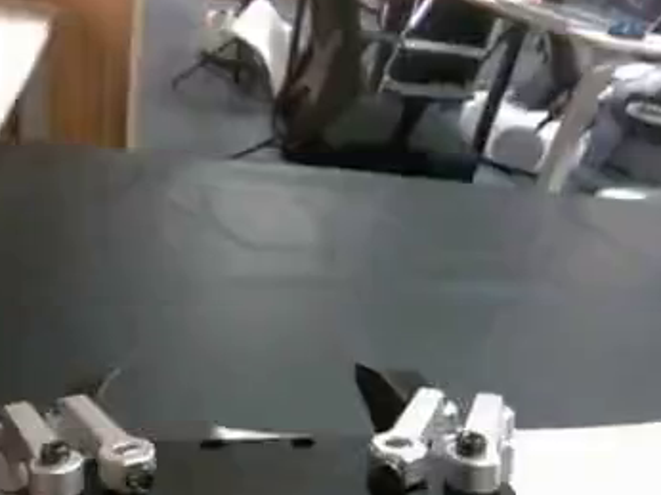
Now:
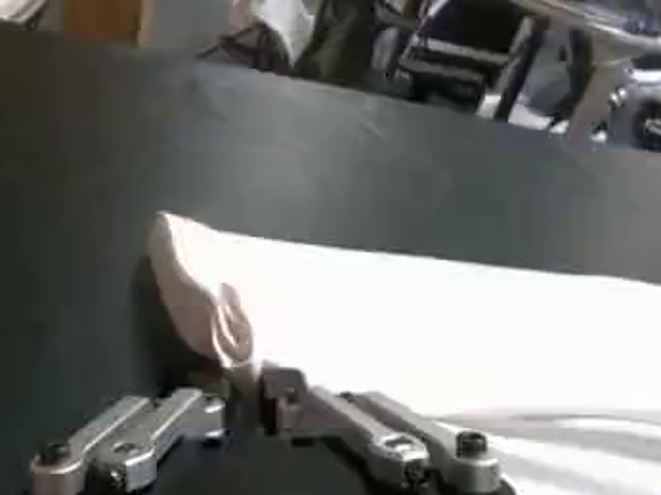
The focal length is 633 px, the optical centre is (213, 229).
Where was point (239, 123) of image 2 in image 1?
[264, 251]
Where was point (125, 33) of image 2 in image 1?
[113, 91]
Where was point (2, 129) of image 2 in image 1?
[20, 305]
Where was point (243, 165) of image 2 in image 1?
[278, 314]
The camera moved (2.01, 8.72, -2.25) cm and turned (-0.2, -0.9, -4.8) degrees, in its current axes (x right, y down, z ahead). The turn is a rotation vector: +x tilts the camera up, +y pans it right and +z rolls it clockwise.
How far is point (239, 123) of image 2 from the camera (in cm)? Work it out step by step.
In image 1: (264, 251)
Lens distortion: small
Without the rotation = (264, 251) rotated by (0.2, 0.9, 4.8) degrees = (272, 253)
Parallax in y = 253 − 123 = 130 px
Pixels from centre = 253 − 229 = 24 px
Depth = (focal length × move down − pixels from centre × move ahead) / parallax = (633 × 8.72 − 24 × (-2.25)) / 130 = (5519.76 − (-54)) / 130 = 5573.76 / 130 = 42.9 cm
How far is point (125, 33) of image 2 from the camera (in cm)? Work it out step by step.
In image 1: (113, 91)
Lens distortion: small
Without the rotation = (113, 91) rotated by (0.2, 0.9, 4.8) degrees = (135, 82)
Parallax in y = 82 − 33 = 49 px
Pixels from centre = 82 − 229 = -147 px
Depth = (focal length × move down − pixels from centre × move ahead) / parallax = (633 × 8.72 − (-147) × (-2.25)) / 49 = (5519.76 − 330.75) / 49 = 5189.01 / 49 = 105.9 cm
